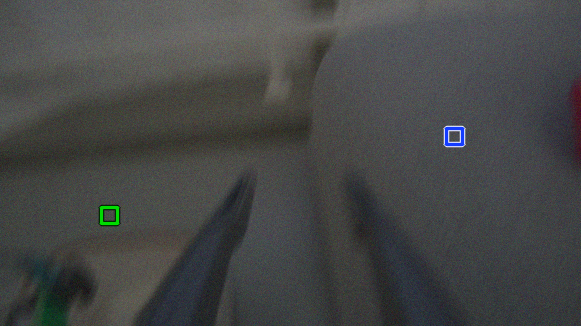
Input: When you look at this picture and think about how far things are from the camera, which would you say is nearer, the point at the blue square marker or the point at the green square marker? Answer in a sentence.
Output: Weighing the point at the blue square marker against the point at the green square marker for camera distance, the nearer is the point at the blue square marker.
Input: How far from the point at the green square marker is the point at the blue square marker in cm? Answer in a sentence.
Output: The point at the blue square marker and the point at the green square marker sit about 65.5 cm from each other.
